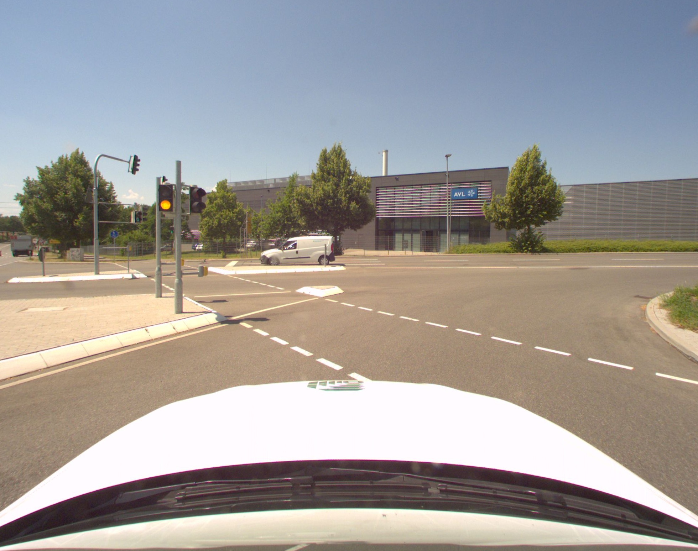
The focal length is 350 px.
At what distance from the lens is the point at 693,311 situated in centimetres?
777

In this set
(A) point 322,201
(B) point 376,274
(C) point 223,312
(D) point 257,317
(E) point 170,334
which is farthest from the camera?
(A) point 322,201

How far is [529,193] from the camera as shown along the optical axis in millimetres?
26953

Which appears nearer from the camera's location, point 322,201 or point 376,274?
point 376,274

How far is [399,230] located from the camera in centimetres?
5407

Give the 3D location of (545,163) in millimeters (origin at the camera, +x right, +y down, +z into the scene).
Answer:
(15463, -8764, 27590)

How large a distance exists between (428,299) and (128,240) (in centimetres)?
5294

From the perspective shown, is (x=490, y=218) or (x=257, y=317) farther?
(x=490, y=218)

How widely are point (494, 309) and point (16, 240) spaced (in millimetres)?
73959

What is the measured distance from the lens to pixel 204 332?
6284mm

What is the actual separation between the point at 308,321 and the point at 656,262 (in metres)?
23.3

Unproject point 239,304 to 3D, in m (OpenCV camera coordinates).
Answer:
(-2.96, 0.77, 9.17)

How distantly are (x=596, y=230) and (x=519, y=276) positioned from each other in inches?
1405

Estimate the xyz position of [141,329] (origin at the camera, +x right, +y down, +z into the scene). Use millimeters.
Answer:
(-3548, 910, 5797)

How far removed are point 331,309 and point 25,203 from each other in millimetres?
40580

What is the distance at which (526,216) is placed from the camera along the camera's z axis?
2815cm

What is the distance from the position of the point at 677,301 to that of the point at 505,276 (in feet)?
25.0

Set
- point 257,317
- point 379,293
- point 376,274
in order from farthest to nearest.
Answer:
point 376,274
point 379,293
point 257,317

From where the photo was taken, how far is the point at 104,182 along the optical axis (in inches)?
1378

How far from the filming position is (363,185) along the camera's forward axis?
2954cm

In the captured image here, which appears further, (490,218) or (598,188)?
(598,188)

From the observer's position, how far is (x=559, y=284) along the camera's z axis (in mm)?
13780

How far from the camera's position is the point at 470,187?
48.8 m
